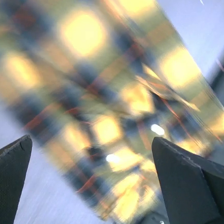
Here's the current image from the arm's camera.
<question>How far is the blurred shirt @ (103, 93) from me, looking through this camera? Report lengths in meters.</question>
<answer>approximately 0.320 m</answer>
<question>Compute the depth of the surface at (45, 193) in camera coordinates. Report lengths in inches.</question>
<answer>approximately 13.4 in</answer>
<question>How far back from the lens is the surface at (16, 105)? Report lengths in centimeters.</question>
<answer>approximately 31.0 cm</answer>
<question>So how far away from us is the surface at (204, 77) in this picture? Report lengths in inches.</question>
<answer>approximately 14.4 in</answer>
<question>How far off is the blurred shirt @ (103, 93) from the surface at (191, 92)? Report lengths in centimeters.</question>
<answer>approximately 16.1 cm</answer>
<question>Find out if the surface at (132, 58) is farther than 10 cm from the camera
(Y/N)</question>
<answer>Y</answer>
